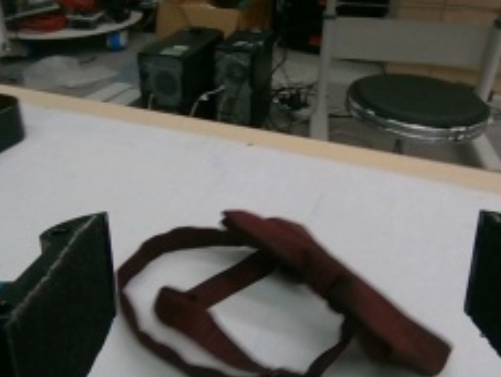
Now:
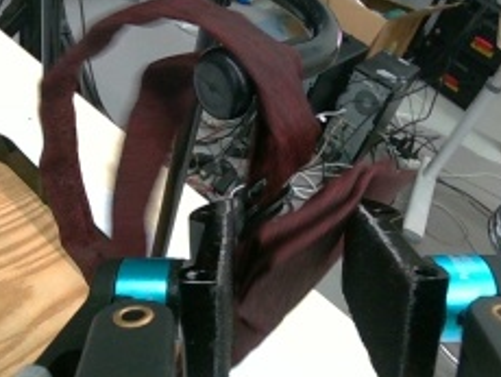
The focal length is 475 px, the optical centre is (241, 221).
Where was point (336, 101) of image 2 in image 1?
[213, 81]
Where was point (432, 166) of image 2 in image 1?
[318, 104]
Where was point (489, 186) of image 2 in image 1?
hidden
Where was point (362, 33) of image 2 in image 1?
[220, 26]
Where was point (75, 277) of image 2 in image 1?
out of view
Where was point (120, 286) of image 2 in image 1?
on the gripper
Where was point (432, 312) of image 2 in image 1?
on the gripper
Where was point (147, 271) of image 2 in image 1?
on the gripper
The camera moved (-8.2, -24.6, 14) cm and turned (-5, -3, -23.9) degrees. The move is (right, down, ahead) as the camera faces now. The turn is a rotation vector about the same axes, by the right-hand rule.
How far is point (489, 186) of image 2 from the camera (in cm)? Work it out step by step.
Match in image 1: hidden, so can't triangulate
Estimated depth ~ 203.9 cm
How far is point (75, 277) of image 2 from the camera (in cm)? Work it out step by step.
Match in image 1: out of view, so can't triangulate
Estimated depth ~ 25.4 cm
